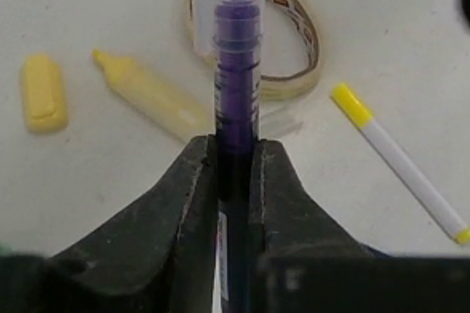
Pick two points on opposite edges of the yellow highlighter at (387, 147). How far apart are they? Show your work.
Actual size ≈ 12.4 cm
Edges: (336, 86), (469, 244)
Size in the image = √((469 - 336)² + (244 - 86)²) = 207 px
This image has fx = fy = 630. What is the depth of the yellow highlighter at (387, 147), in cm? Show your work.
Distance from the camera = focal length · actual size / size in the image = 630 · 12.4 / 207 = 37.7 cm
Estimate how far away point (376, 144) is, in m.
0.39
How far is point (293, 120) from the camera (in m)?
0.40
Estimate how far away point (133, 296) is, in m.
0.05
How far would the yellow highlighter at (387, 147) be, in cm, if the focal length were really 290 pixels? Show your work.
Distance from the camera = focal length · actual size / size in the image = 290 · 12.4 / 207 = 17.4 cm
